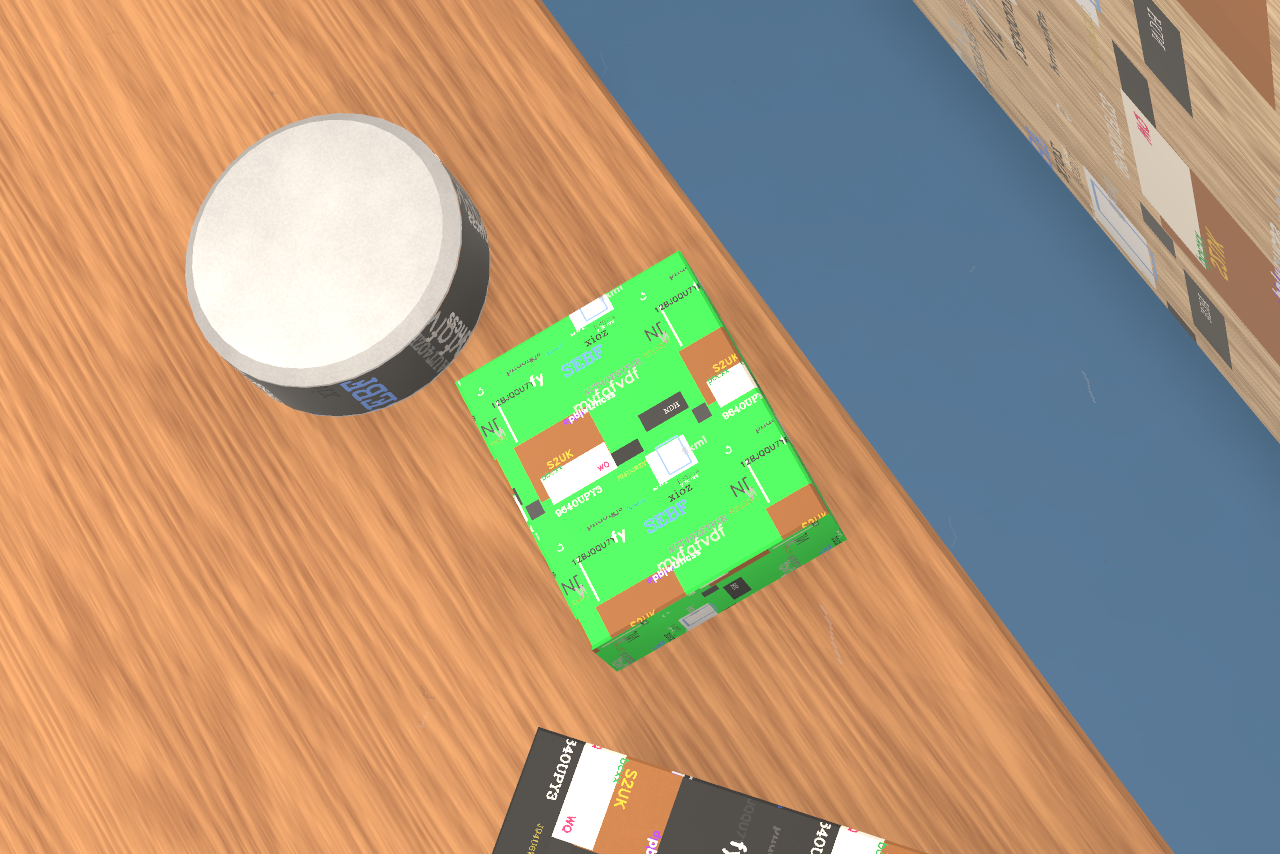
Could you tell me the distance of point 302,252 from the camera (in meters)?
0.742

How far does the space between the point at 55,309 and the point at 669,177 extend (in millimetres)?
197

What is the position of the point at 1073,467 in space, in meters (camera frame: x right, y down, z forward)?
(0.238, 0.022, 1.422)

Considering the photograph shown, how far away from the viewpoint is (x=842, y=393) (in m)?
1.472

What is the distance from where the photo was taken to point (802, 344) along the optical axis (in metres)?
1.488

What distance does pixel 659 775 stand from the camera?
0.644 meters

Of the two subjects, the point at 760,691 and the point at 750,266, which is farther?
the point at 750,266

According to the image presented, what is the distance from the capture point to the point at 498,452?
2.344 feet

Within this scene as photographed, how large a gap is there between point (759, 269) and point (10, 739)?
2.678ft

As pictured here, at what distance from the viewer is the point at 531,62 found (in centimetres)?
78.3

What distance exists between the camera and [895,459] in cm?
145.1

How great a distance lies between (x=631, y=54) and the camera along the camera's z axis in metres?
1.579

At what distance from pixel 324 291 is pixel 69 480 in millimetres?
108

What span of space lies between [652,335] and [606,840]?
0.482 ft

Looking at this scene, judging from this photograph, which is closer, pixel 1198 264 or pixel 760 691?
pixel 760 691

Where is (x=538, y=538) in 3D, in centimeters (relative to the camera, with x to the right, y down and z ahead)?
(-2.8, 3.0, 70.3)

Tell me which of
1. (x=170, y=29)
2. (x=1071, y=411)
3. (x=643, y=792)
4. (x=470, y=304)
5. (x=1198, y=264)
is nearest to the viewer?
(x=643, y=792)
